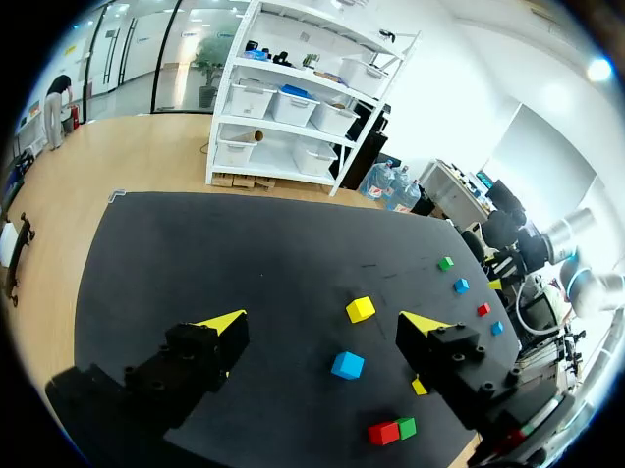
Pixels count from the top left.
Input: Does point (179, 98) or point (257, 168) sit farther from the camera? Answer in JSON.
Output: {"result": "point (179, 98)"}
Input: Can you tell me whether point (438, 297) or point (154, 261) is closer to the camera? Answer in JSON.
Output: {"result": "point (154, 261)"}
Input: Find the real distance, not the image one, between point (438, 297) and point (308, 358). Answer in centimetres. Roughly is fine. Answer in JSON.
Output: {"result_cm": 36}
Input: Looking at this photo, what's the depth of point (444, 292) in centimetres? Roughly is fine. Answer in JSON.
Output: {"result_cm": 44}
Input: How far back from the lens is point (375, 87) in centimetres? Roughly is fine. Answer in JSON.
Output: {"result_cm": 116}
